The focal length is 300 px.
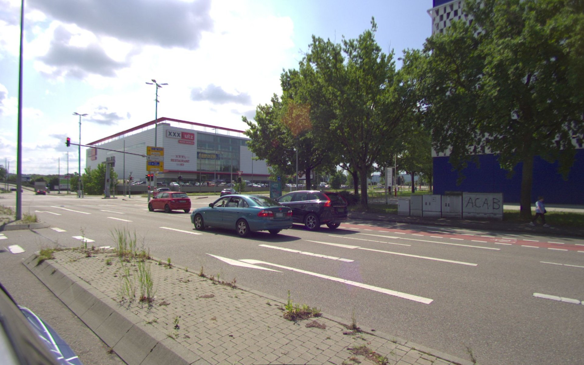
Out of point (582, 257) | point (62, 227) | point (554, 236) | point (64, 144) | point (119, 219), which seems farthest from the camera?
point (64, 144)

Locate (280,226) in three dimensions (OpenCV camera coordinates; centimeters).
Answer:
(-20, 135, 936)

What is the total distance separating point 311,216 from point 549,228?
11796 mm

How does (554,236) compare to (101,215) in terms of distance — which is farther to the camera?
(101,215)

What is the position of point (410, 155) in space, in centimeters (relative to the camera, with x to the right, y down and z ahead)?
(2194, -449, 5416)

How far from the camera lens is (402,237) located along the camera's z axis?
11.1m

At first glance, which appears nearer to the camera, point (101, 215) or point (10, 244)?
point (10, 244)

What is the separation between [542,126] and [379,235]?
13499mm

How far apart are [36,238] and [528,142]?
22.8 meters

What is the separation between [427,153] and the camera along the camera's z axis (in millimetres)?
61532

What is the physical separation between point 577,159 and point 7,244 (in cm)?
2723

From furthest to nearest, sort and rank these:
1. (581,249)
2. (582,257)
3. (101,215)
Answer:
(101,215) > (581,249) > (582,257)

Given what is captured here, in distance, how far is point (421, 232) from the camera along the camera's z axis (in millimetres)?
13206

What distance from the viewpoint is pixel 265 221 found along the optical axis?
945 cm

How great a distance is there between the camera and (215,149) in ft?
186

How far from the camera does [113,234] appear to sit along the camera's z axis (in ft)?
33.5

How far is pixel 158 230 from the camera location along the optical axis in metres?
11.8

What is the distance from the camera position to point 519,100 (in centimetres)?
1637

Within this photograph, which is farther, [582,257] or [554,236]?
[554,236]

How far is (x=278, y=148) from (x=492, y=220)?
21.2 m

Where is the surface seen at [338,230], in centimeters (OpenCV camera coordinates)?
(220, 208, 1322)

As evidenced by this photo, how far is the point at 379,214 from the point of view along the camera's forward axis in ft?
72.6

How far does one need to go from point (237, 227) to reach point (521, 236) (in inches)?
460
